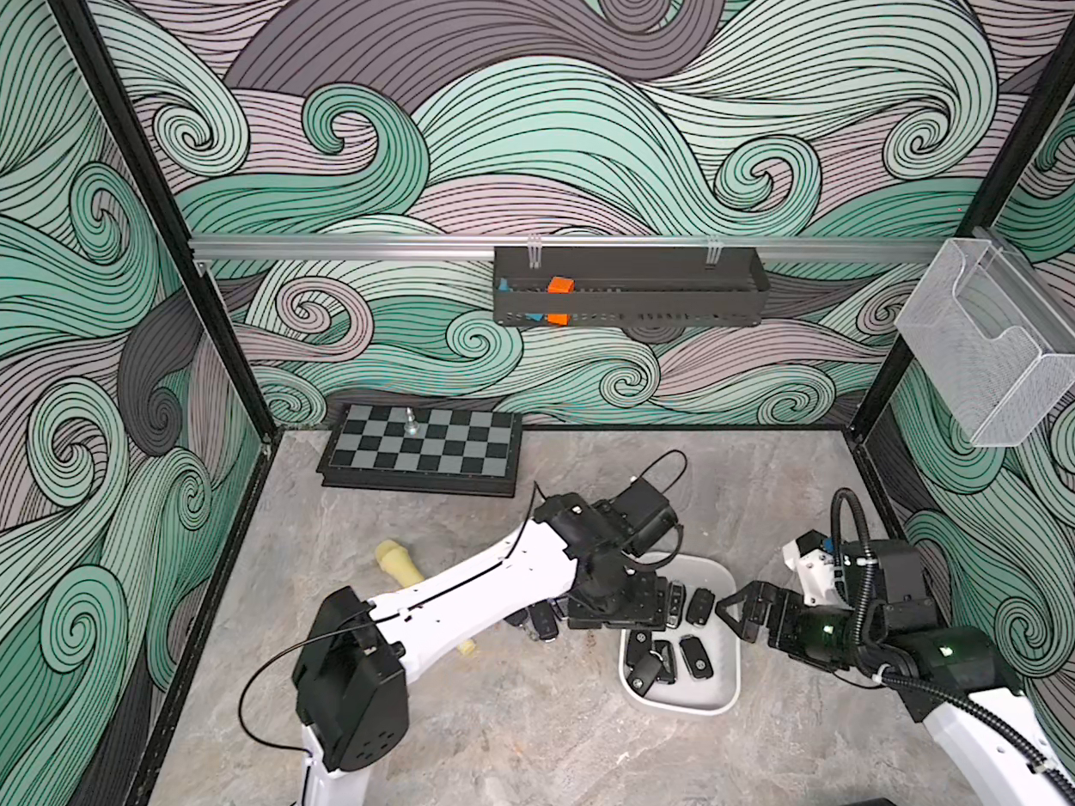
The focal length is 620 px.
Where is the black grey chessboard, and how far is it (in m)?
(416, 449), 1.154 m
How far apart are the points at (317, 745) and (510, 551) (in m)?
0.228
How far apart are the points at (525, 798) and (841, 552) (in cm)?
50.4
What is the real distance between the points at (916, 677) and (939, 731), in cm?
4.3
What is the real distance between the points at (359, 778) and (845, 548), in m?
0.505
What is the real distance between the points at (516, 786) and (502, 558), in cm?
43.7
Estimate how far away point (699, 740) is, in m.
0.858
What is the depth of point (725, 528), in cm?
109.1
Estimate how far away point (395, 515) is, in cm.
110.6
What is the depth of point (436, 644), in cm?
49.1
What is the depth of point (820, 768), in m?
0.831
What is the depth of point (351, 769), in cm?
50.6
